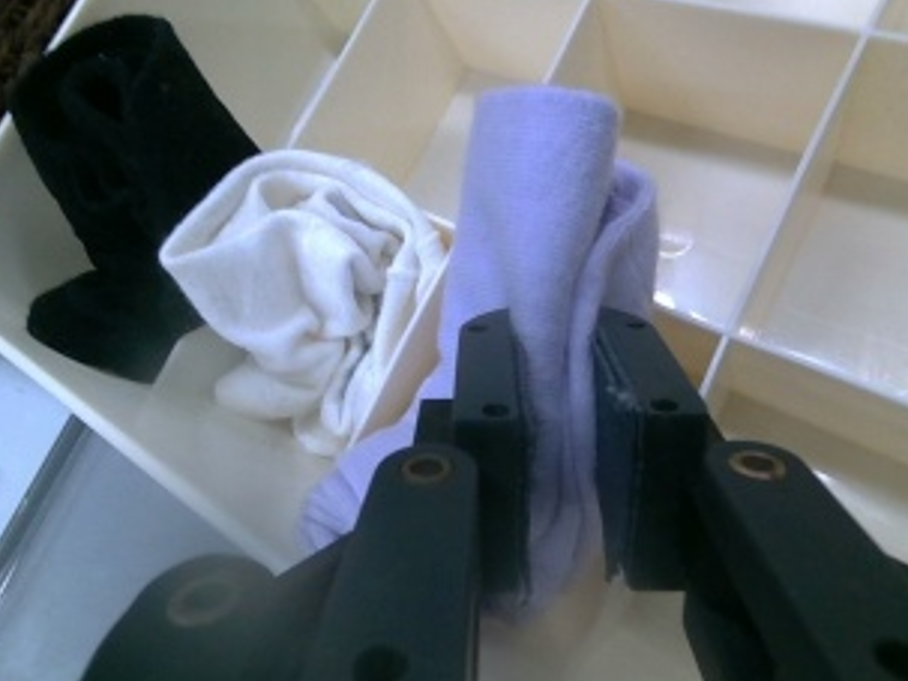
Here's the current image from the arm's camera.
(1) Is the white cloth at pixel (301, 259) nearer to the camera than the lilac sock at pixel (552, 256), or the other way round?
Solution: The lilac sock sits closer.
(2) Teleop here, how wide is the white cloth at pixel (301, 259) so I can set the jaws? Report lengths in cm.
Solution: Probably around 5cm.
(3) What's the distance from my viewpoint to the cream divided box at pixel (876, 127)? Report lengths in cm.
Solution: 14cm, roughly.
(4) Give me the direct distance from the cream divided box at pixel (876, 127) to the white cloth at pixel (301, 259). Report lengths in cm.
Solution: approx 13cm
